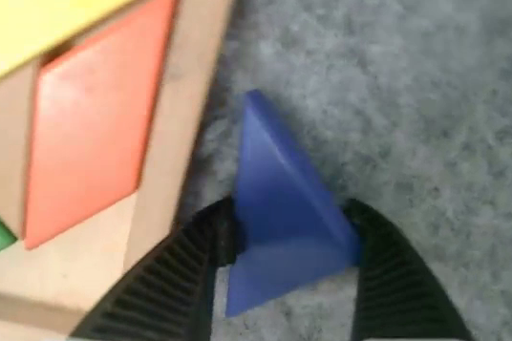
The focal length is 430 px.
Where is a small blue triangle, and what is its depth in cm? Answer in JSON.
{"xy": [299, 240], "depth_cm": 11.4}
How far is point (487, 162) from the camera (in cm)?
11.9
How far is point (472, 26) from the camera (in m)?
0.106
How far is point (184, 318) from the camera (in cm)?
8.4
